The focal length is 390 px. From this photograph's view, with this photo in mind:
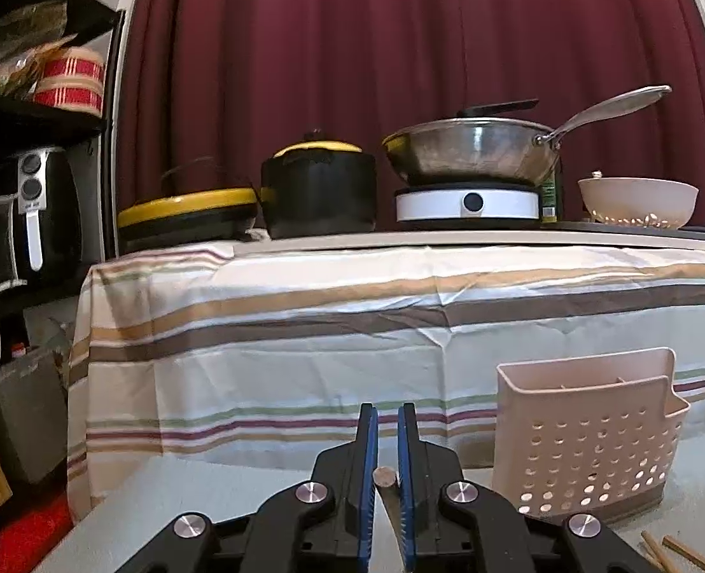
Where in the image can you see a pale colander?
[637,199]

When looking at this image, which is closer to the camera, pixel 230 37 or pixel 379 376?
pixel 379 376

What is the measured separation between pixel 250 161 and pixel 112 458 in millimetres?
757

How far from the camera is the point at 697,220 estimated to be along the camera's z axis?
688mm

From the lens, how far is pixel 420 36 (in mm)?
900

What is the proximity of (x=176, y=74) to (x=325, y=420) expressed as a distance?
3.339ft

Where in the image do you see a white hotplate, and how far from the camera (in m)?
(467,204), 0.539 m

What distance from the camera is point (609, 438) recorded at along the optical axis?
0.772ft

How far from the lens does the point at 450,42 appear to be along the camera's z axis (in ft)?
2.81

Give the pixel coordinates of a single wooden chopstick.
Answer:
[386,477]

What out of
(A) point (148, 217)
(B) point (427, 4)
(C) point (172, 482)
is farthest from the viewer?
(B) point (427, 4)

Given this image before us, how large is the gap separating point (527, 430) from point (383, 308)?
244 mm

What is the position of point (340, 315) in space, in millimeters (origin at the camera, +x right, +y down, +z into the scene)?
(-15, 35, 471)

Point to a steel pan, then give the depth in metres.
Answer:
(471, 154), 0.538 metres

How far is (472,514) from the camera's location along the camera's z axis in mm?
64

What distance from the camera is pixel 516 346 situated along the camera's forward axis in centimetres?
43.7

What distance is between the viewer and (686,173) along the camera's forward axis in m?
0.71

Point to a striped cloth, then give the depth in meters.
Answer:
(439, 317), 0.450 meters

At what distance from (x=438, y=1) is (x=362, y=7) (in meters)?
0.20

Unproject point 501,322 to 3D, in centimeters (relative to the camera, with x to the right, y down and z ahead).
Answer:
(17.4, 4.0, 43.8)

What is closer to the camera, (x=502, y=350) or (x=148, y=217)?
(x=502, y=350)

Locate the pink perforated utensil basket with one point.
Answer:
(585, 437)

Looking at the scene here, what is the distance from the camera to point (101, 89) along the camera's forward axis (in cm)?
75.2
